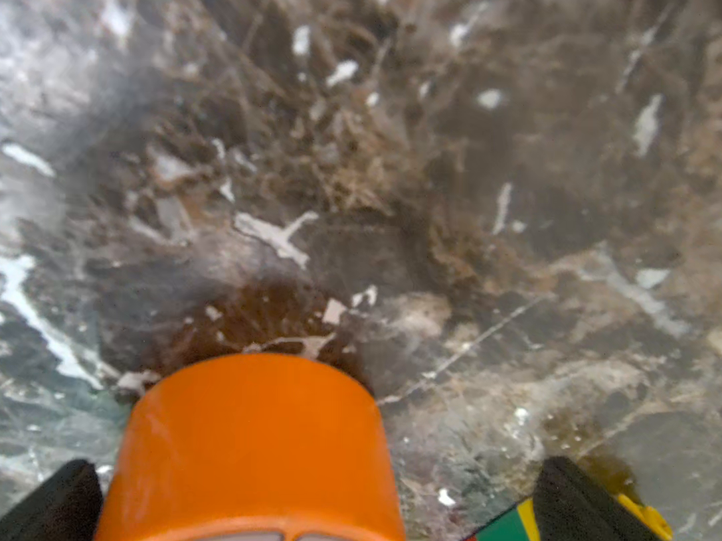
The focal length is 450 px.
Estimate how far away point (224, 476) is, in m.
0.08
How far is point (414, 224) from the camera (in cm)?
8.4
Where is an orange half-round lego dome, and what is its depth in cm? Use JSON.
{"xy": [252, 508], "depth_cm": 7.3}
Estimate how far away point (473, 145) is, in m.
0.08
